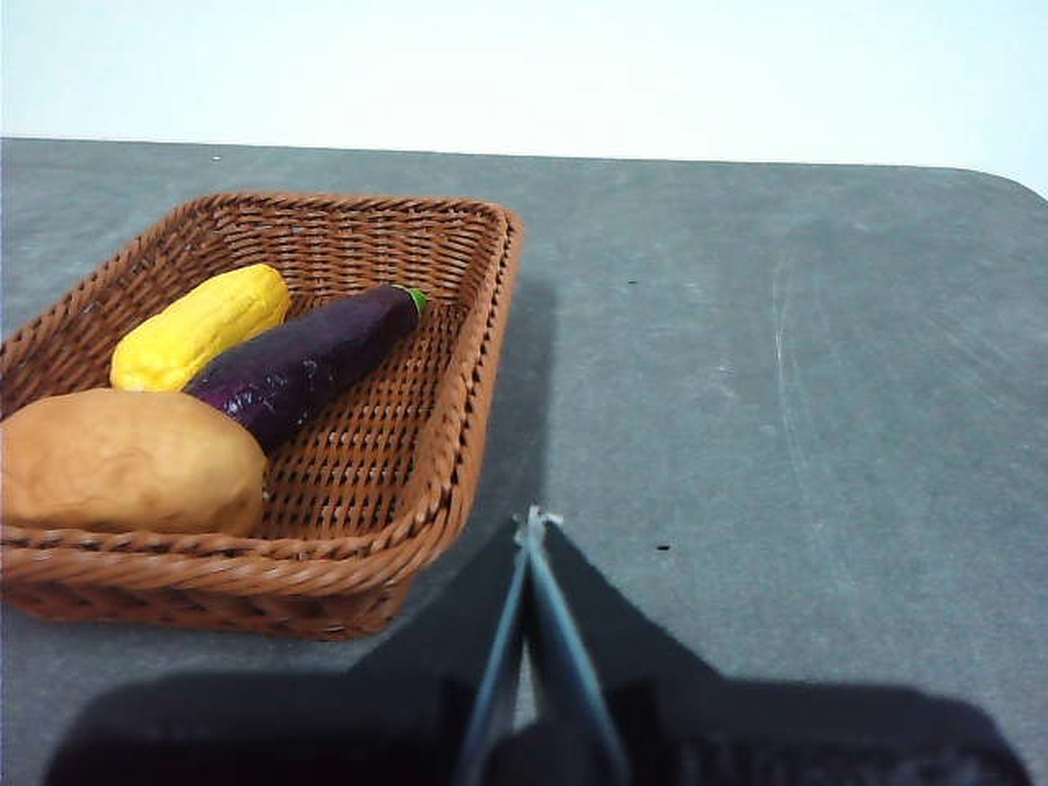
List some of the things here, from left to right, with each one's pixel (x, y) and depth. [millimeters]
1. yellow corn cob: [166, 351], 300 mm
2. purple eggplant: [274, 382], 296 mm
3. brown wicker basket: [375, 488], 300 mm

